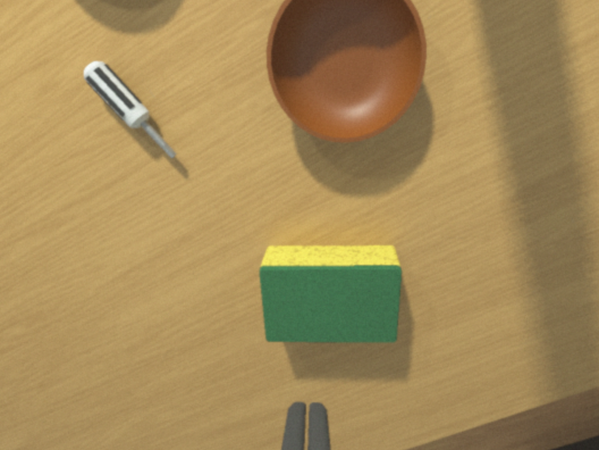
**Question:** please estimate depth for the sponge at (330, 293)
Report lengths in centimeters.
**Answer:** 29.8 cm

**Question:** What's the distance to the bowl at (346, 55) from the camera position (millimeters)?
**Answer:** 267 mm

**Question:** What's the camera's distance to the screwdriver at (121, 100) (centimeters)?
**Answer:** 27.9 cm

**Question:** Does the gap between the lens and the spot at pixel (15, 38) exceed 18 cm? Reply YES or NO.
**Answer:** YES

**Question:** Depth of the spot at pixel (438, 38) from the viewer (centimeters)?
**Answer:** 26.2 cm

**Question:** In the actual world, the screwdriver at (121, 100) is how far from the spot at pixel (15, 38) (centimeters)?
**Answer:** 8.5 cm

